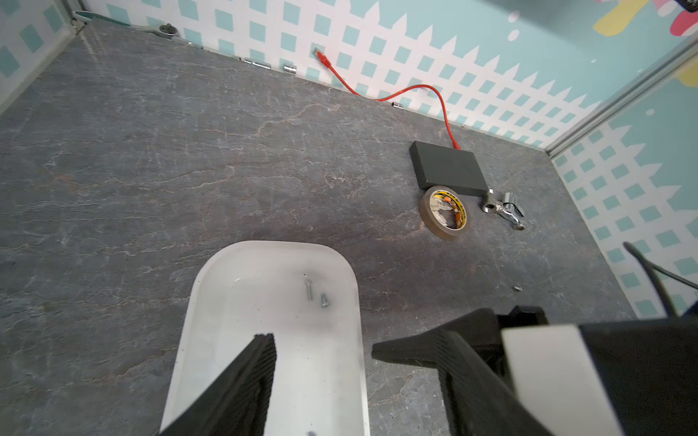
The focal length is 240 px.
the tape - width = 10 cm.
